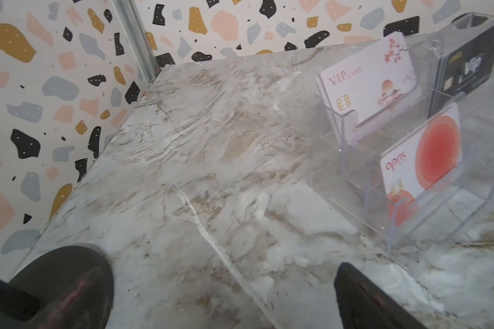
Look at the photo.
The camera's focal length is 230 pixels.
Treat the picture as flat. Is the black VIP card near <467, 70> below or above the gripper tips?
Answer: above
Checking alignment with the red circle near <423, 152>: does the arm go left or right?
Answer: right
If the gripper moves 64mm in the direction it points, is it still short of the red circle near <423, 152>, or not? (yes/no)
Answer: yes
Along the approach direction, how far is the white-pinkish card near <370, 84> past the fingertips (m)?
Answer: ~0.120m
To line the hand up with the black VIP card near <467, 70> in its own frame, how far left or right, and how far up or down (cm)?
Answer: 20.2cm right / 5.3cm up
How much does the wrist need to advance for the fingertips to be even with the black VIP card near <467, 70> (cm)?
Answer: ~13.4cm
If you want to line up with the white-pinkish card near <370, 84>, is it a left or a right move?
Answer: right
